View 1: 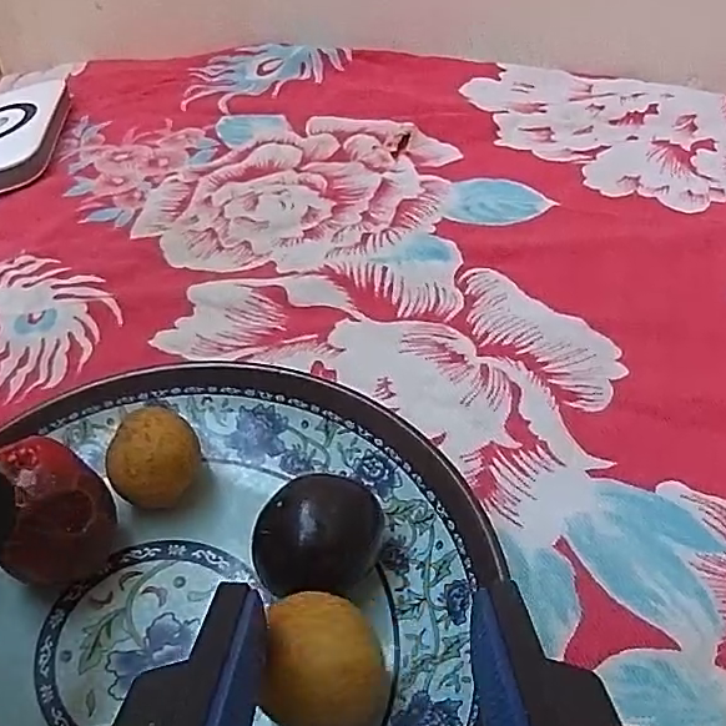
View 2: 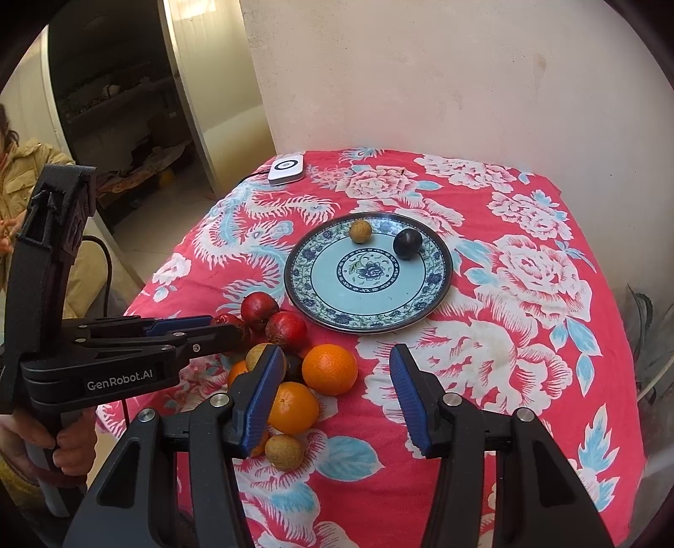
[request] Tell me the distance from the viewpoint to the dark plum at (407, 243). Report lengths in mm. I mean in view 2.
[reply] 222 millimeters.
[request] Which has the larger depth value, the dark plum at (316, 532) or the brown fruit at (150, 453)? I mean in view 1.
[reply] The brown fruit.
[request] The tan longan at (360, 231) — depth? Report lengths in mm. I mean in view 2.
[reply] 247 millimeters.
